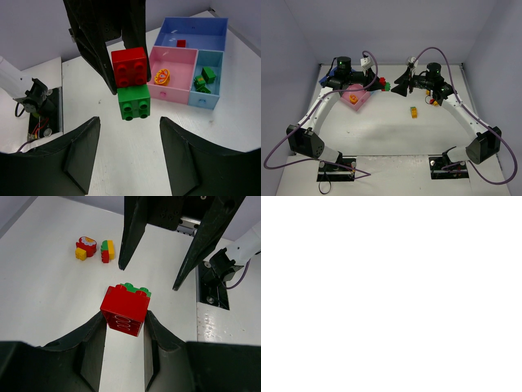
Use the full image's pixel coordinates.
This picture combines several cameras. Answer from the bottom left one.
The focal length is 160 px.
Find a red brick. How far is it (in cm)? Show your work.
Pixel: (125, 308)
Edges: (103, 299), (145, 314)
Apparent size = √((145 - 103)² + (314 - 299)²) = 45 px
Physical size ≈ 3.1 cm
Distance = focal length · physical size / apparent size = 160 · 3.1 / 45 = 11.0 cm
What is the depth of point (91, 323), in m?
0.11
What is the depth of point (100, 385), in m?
0.38
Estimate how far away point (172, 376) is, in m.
0.05
